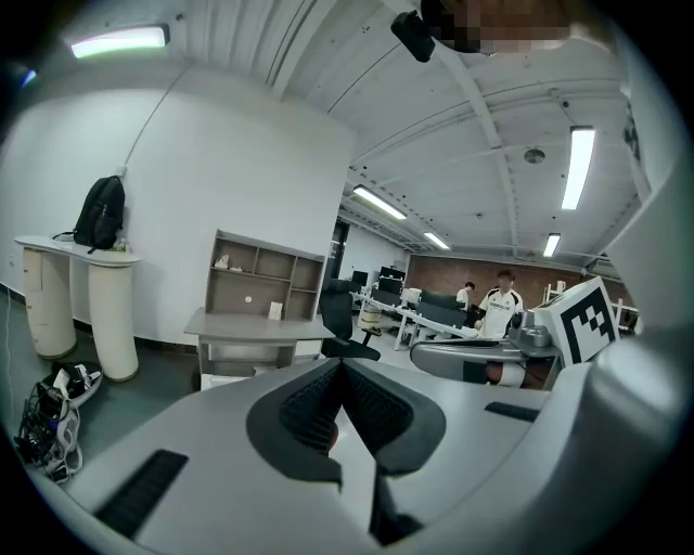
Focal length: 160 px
The point at 269,235 sits 125 centimeters from the camera.
The point at 203,324 sits 79 centimeters from the camera.
The point at 260,253 sits 122 centimeters from the camera.
The point at 444,273 sits 486 centimeters from the camera.
The point at 429,314 sits 237 centimeters from the camera.
The point at 222,179 sits 97 centimeters from the camera.
